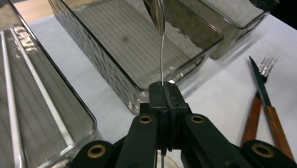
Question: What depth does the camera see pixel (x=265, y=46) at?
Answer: 33.9 cm from the camera.

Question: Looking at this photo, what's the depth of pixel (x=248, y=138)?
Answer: That's 21.3 cm.

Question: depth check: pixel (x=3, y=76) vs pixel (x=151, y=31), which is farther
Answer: Farther: pixel (x=151, y=31)

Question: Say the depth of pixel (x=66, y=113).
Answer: Roughly 20.3 cm from the viewpoint.

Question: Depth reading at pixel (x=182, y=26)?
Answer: Its depth is about 26.4 cm.

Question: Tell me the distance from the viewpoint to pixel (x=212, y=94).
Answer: Maybe 25.5 cm.

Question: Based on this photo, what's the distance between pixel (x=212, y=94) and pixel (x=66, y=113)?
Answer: Somewhere around 22.1 cm.

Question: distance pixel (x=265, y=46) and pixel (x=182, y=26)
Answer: My estimate is 21.5 cm.

